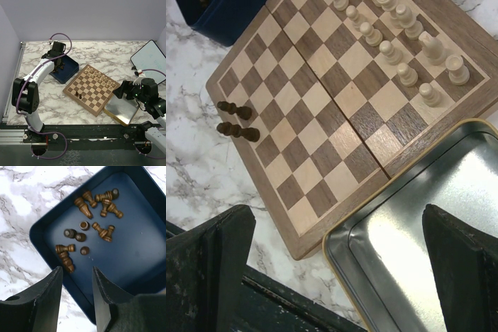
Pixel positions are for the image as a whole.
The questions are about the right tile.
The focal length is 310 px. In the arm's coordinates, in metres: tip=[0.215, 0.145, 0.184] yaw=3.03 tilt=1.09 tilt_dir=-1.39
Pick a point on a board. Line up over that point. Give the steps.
Board: pixel (328, 141)
Where the gripper would land: (429, 213)
Error right in the picture ≈ -0.095 m
Error up in the picture ≈ 0.077 m
Picture right, in the arm's axes = (cos(yaw), sin(yaw)) = (cos(3.03), sin(3.03)) = (-0.994, 0.111)
Picture up, in the arm's axes = (-sin(yaw), cos(yaw)) = (-0.111, -0.994)
Move = error right × picture right + error up × picture up = -0.095 × (-0.994, 0.111) + 0.077 × (-0.111, -0.994) = (0.086, -0.087) m
Target = tip + move = (0.215, 0.145) + (0.086, -0.087) = (0.301, 0.058) m
Length of the move = √(0.086² + (-0.087)²) = 0.122 m
Lined up already (within 0.02 m)? 0.122 ≥ 0.02, so no
